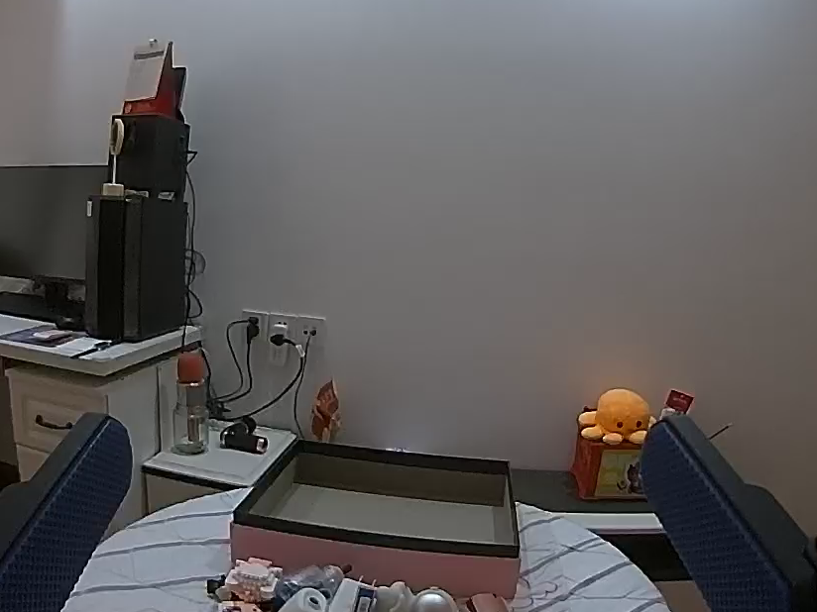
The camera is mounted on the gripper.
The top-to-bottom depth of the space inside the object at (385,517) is 5.1 cm.
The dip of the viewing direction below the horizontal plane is 6°.
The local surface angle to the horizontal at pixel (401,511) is 2°.
